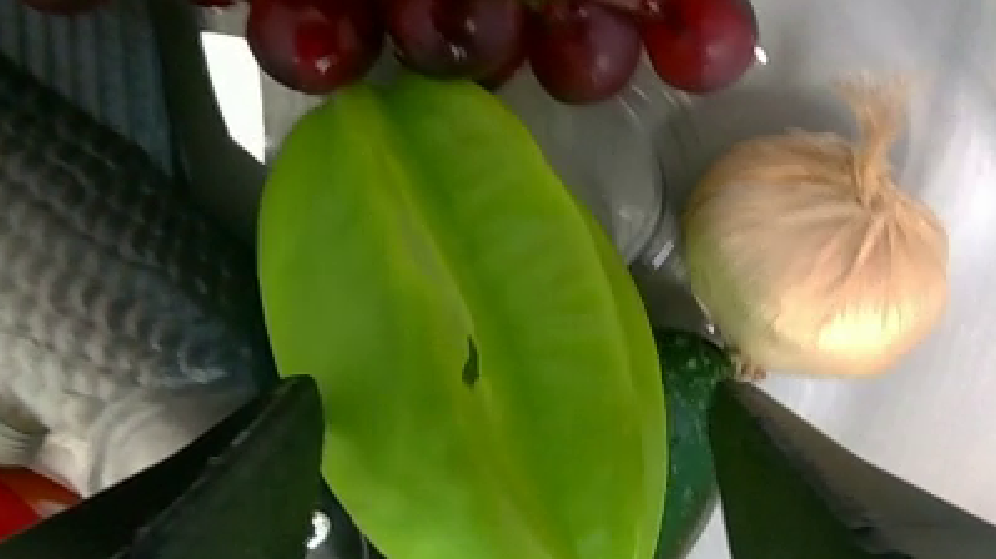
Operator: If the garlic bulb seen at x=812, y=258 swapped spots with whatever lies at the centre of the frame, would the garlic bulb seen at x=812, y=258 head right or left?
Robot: left
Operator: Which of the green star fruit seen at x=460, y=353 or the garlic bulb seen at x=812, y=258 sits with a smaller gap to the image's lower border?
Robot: the green star fruit
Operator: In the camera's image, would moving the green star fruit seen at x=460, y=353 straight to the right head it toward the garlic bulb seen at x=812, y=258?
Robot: yes
